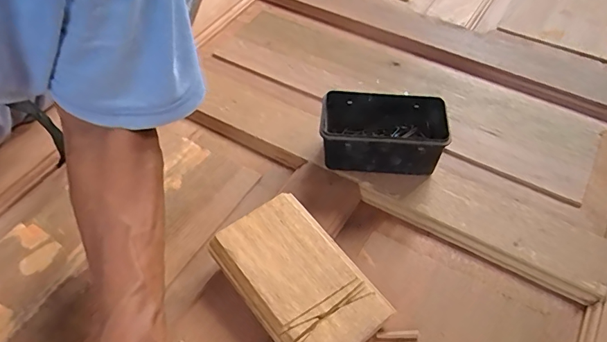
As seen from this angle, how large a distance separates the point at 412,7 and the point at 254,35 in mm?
264

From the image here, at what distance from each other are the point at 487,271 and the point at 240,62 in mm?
451

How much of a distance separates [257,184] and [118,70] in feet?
0.783

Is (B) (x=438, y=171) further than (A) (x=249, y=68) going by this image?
No

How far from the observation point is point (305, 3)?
2.511 ft

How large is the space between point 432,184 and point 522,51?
298mm

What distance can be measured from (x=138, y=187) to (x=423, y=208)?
0.996 ft

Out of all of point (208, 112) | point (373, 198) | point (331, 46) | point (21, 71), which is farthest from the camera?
point (331, 46)

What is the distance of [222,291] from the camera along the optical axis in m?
0.442

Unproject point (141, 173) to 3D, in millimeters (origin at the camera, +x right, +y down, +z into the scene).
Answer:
(-139, 3, 386)

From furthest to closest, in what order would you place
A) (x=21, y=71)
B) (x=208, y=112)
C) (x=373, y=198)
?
(x=208, y=112) → (x=373, y=198) → (x=21, y=71)

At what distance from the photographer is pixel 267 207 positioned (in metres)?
0.456

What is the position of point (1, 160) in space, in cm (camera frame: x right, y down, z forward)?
(-36.8, -1.0, 56.0)

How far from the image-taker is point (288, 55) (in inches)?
26.92

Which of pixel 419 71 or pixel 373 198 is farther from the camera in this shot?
pixel 419 71

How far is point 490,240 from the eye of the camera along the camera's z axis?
1.533 feet

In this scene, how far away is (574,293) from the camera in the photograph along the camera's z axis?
0.434m

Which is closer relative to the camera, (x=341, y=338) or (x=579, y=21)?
(x=341, y=338)

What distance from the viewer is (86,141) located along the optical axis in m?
0.381

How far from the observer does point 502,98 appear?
61.6cm

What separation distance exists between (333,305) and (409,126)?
0.818 feet

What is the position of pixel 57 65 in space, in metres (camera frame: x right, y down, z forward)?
(-0.165, -0.070, 0.313)

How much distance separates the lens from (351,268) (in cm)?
42.3
